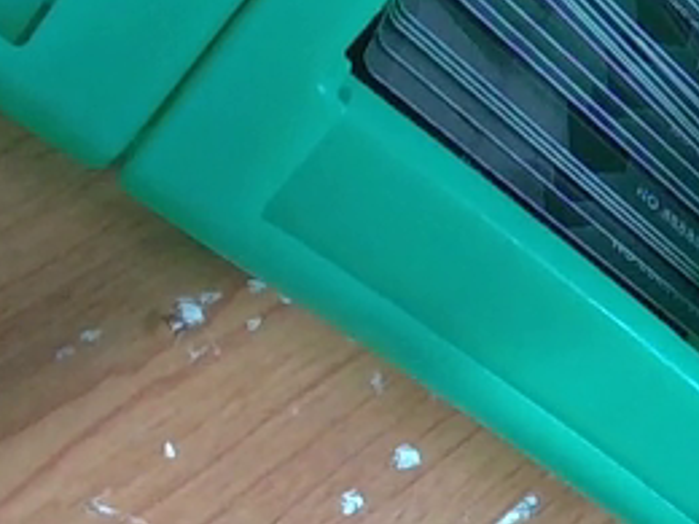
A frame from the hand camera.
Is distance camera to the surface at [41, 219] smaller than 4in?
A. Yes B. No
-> B. No
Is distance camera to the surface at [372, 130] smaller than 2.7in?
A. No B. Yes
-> A. No
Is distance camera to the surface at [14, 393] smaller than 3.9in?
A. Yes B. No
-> B. No
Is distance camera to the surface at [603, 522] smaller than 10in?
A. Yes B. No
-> A. Yes
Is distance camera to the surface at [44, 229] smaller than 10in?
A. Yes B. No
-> A. Yes
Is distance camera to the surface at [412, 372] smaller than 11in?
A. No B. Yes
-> B. Yes
